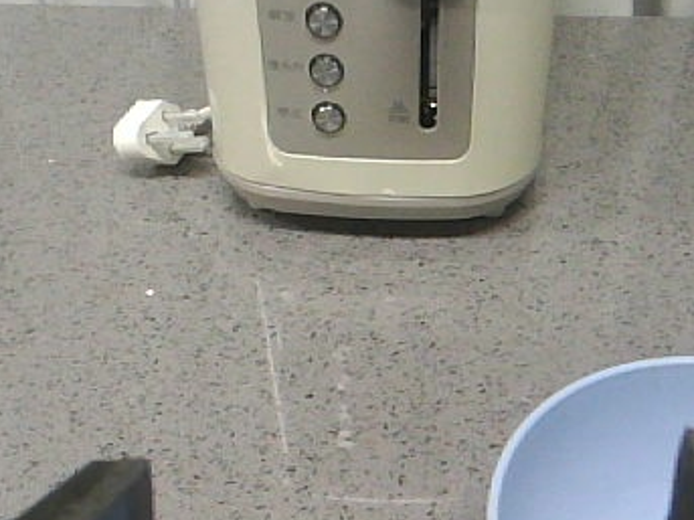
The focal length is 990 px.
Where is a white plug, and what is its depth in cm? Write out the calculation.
Position in the image: (154, 130)
Edge pixels: (160, 100), (160, 162)
Span in pixels = 162 - 100 = 62 px
Actual span ≈ 3.0 cm
Distance = focal length · actual span / span in pixels = 990 · 3.0 / 62 = 47.9 cm
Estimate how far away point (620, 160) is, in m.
0.498
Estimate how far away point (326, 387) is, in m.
0.372
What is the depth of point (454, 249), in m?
0.440
